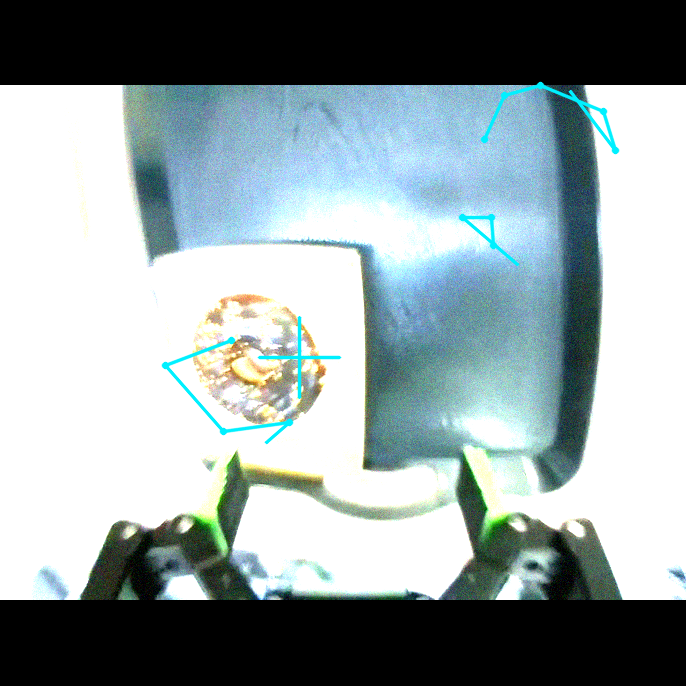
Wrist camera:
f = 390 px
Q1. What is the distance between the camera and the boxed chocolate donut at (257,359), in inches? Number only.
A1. 9

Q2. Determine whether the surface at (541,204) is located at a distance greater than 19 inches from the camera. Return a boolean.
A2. False

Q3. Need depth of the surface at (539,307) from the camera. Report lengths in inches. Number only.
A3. 9

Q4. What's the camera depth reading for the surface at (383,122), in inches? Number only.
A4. 8

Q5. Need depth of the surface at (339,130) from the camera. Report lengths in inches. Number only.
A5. 8

